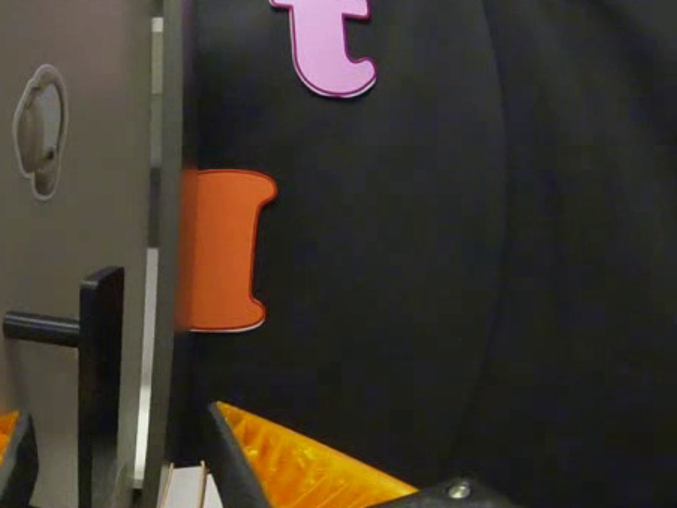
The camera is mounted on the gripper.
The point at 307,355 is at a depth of 835 millimetres.
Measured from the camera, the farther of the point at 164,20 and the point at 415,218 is the point at 415,218.
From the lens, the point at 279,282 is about 798 millimetres away.
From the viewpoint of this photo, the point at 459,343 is 910 millimetres away.
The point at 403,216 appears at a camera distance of 844 millimetres.
